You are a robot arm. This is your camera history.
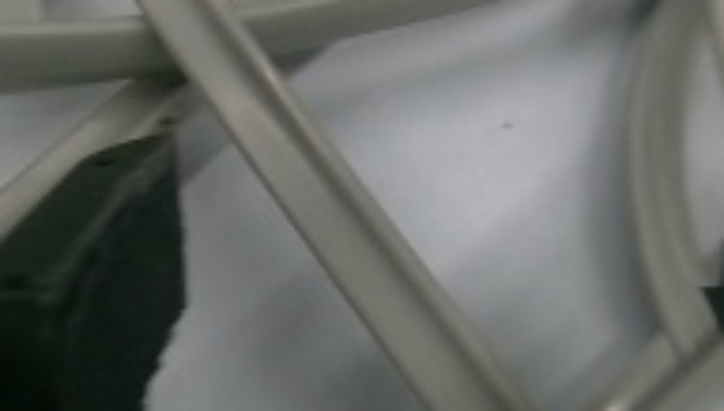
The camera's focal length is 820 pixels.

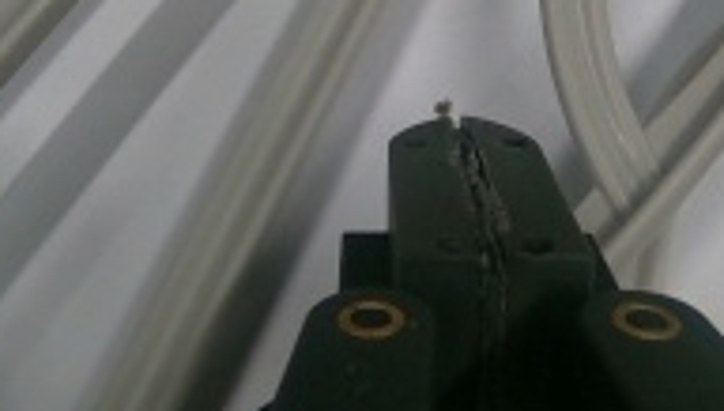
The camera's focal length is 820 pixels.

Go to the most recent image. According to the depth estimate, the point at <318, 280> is 133 mm from the camera.
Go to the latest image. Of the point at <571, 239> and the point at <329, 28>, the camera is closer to the point at <571, 239>.
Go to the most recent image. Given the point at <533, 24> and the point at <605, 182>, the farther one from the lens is the point at <533, 24>.
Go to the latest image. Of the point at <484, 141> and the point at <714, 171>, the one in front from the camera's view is the point at <484, 141>.
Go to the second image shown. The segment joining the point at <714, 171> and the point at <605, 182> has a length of 37 mm.
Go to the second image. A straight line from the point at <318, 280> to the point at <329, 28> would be 45 mm long.
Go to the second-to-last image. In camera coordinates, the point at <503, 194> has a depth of 141 mm.
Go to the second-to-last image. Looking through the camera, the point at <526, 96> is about 149 mm away.
